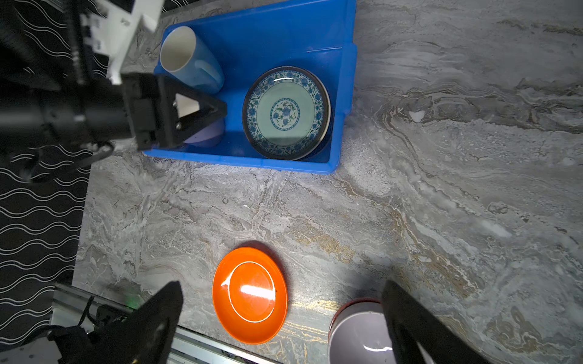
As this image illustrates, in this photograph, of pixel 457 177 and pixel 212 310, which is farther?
pixel 212 310

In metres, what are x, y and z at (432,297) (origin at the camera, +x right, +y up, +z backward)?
(0.214, -0.160, -0.288)

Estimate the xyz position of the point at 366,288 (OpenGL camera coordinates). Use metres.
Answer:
(0.132, -0.164, -0.317)

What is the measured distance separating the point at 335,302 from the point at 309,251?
0.273 feet

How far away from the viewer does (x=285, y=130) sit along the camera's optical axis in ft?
1.204

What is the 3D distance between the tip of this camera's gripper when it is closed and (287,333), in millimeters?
325

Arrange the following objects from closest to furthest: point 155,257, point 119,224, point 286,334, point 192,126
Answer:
1. point 192,126
2. point 286,334
3. point 155,257
4. point 119,224

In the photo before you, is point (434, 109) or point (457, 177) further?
point (434, 109)

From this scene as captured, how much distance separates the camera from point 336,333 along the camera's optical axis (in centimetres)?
24.7

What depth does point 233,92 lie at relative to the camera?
1.462ft

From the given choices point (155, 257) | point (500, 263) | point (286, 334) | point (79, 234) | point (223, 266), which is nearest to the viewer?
point (500, 263)

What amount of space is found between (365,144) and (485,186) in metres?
0.166

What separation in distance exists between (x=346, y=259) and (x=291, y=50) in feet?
1.233

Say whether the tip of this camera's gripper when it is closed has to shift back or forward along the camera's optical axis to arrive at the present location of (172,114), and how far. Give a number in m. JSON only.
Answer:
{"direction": "forward", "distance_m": 0.115}

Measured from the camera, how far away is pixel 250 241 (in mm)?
393

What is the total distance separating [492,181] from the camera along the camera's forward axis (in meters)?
0.281

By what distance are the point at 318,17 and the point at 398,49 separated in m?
0.145

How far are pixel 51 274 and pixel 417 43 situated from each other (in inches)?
39.86

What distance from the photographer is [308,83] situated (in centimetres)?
34.9

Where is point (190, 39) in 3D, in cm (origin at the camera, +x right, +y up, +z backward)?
(-16.7, 23.7, -37.6)

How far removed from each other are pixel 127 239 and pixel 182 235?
17.5cm

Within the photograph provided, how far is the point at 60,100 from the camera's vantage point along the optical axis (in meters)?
0.177

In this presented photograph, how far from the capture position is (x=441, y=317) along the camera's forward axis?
11.09 inches

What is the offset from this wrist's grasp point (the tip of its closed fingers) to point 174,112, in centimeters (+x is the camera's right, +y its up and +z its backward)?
(-11.0, 11.2, -11.7)

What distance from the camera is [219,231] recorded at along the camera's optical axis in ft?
1.372

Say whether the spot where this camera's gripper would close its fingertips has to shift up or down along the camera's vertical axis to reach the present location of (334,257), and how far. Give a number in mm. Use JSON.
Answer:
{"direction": "down", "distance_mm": 76}

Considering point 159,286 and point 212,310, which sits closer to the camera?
point 212,310
